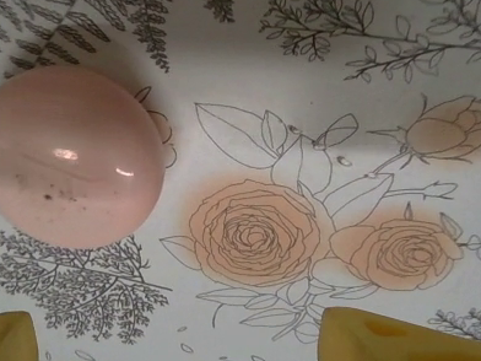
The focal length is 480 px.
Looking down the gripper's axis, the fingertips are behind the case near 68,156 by 0.03 metres.
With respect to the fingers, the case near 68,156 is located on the left.
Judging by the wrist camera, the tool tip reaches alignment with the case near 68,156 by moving up.
